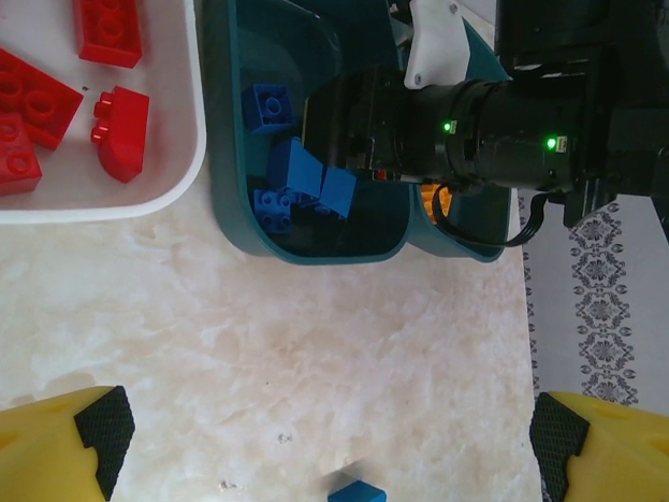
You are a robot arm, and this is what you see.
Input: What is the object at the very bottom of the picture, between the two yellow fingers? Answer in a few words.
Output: A blue block
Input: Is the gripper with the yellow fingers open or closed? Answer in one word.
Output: Open
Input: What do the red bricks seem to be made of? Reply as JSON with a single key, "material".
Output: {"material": "plastic"}
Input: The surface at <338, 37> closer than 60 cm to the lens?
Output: yes
